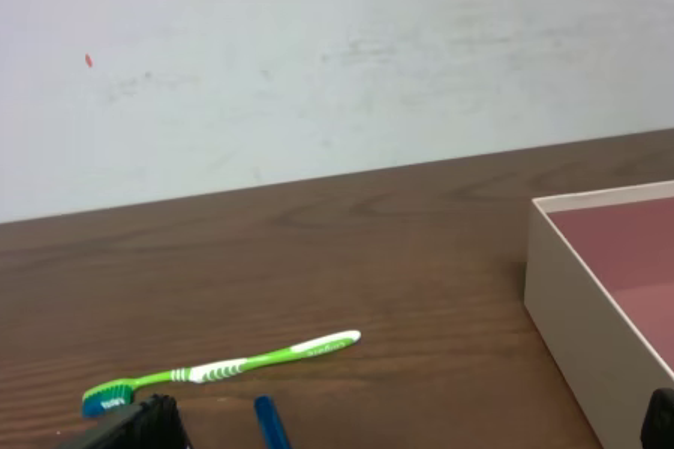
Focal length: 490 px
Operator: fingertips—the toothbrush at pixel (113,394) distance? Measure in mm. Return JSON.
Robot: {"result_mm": 296}
